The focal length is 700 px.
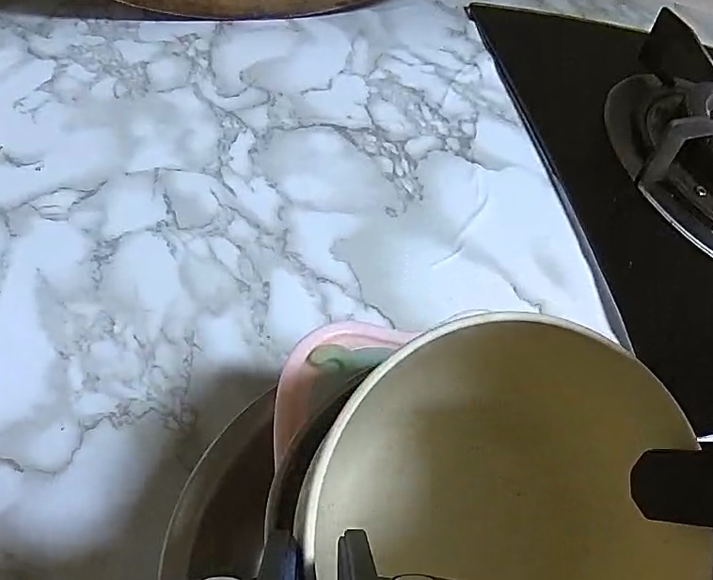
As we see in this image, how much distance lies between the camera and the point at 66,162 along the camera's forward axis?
0.35 m

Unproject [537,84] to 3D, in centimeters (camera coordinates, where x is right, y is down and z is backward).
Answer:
(12.5, -14.4, -46.3)

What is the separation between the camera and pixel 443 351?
0.601 ft

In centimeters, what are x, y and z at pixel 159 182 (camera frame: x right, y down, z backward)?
(-10.1, -5.8, -35.4)

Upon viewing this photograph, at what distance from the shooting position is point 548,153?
41.7cm

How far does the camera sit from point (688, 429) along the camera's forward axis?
0.566ft

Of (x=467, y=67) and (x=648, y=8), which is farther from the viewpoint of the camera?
(x=648, y=8)

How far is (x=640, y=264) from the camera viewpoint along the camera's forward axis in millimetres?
375

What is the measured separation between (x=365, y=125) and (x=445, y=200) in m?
0.07

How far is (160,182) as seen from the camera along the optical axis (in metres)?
0.35

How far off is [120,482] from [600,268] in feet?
0.87

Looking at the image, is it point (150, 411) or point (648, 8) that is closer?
point (150, 411)

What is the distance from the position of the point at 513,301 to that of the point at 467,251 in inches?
1.40

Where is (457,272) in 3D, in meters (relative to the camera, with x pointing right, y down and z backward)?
(0.051, -0.009, -0.352)

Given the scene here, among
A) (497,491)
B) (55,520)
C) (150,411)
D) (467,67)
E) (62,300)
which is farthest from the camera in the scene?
(467,67)

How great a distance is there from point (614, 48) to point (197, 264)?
1.277 ft

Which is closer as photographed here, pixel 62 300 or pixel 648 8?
pixel 62 300

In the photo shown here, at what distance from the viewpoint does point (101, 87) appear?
0.39 metres

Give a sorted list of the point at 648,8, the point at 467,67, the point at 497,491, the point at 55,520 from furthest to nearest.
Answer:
1. the point at 648,8
2. the point at 467,67
3. the point at 55,520
4. the point at 497,491

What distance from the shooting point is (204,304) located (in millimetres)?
314

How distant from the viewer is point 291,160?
0.38 meters

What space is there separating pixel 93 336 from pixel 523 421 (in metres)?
0.19

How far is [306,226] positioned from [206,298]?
0.07 meters
